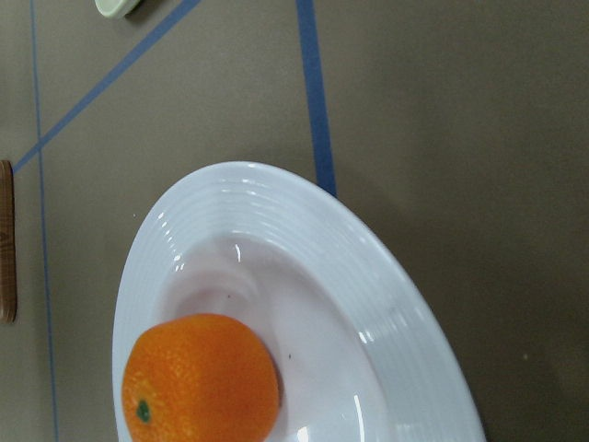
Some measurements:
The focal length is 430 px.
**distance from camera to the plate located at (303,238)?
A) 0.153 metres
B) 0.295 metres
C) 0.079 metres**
A

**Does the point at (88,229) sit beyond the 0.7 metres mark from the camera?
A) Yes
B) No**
B

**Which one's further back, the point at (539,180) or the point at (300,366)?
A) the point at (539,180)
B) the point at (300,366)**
B

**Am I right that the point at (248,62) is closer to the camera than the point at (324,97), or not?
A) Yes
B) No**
B

